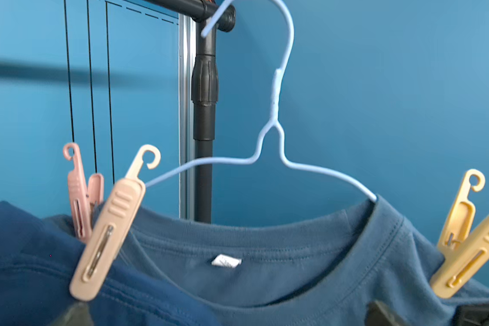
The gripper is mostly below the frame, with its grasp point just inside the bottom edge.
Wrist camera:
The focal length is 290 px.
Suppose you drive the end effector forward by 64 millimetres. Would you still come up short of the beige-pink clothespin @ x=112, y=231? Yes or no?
No.
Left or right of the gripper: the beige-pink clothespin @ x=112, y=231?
Confirmed: left.
